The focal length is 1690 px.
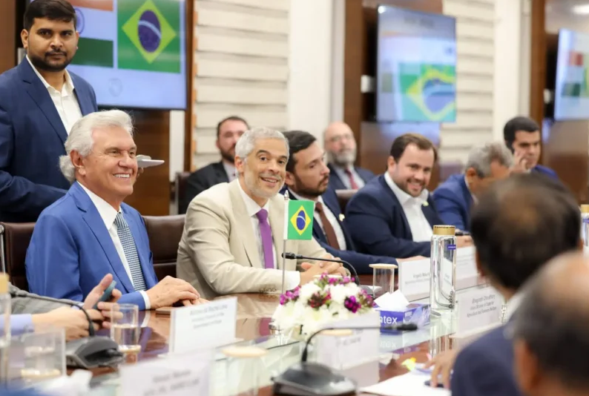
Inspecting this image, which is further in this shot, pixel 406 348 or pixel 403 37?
pixel 403 37

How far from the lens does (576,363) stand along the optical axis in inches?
68.4

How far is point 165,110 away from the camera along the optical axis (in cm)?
1067

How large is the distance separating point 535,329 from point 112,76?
8187mm

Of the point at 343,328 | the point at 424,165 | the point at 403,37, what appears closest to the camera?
the point at 343,328

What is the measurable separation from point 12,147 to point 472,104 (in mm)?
10862

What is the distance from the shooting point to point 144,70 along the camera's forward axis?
33.6ft

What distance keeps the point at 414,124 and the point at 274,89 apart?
2.43 m

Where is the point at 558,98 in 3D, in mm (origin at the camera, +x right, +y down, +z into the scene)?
(2865, -1081, 18344)

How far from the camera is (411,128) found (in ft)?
48.8

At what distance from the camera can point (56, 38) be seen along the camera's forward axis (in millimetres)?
7015

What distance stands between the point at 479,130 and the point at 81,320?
13565 millimetres

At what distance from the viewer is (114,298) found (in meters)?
4.91

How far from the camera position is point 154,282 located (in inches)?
227

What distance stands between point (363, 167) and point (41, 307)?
30.5ft

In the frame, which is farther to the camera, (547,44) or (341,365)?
(547,44)

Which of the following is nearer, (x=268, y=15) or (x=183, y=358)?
(x=183, y=358)

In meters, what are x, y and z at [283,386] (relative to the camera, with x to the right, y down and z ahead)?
(-0.02, 0.38, 3.39)

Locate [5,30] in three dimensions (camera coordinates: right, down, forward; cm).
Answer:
(-151, -88, 885)

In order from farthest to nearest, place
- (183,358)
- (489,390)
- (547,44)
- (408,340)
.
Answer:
(547,44)
(408,340)
(183,358)
(489,390)

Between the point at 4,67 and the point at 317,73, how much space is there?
5015mm

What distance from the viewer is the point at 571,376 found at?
1755 millimetres

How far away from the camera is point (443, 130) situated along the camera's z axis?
1629 centimetres
